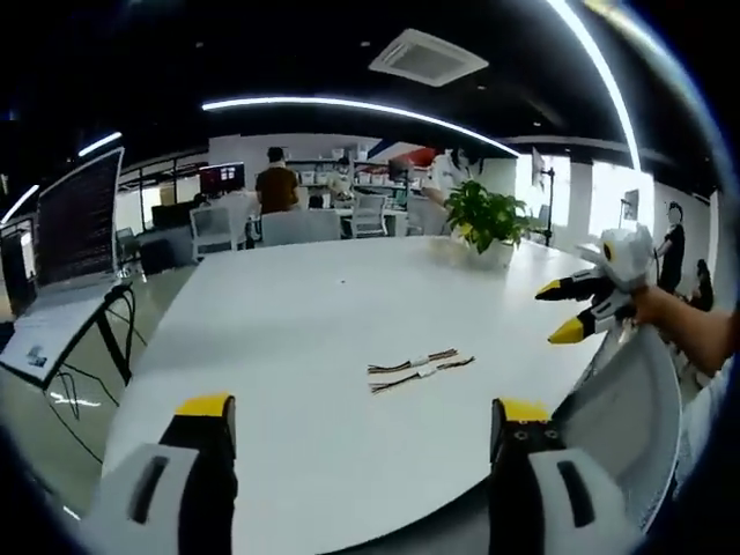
Report the depth value at the point at (556, 350). Use feet. Number only.
Answer:
1.2
Where along the depth axis is the white table near (278, 312), counting from the camera in feet? Number only.
Answer:
1.7
Please tell me whether the point at (516, 250) or the point at (549, 135) is farther from the camera.
Answer:
point at (549, 135)
Find the distance between the point at (508, 105) and the camera. Use feet. Number only.
Answer:
9.2
What depth does the camera see the point at (552, 179) at in feet? Number only.
Answer:
5.4
Checking: how far is the point at (378, 177) from my camera right now in feet? Number only.
Answer:
18.2
